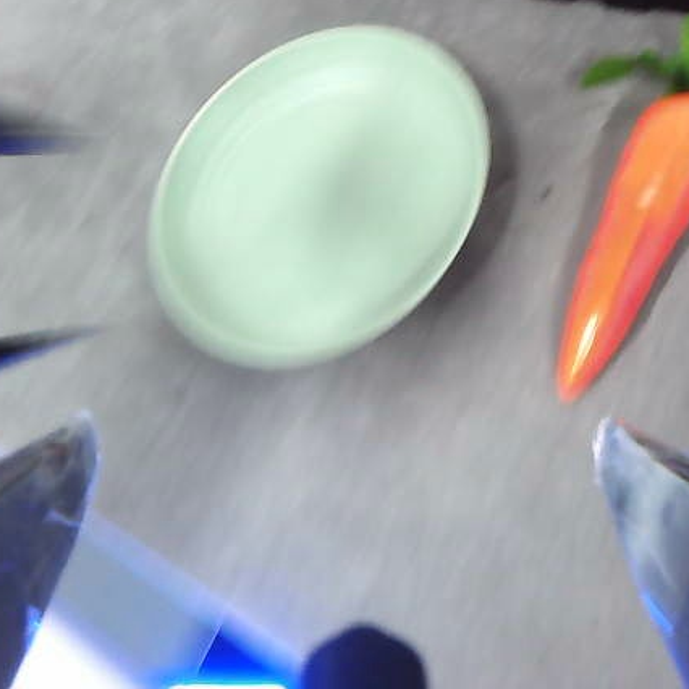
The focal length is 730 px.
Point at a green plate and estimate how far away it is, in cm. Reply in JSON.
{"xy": [324, 190], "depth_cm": 42.4}
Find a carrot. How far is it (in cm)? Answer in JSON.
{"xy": [639, 236], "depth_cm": 31.9}
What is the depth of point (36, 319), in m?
0.473
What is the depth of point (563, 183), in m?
0.372
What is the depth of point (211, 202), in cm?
45.3
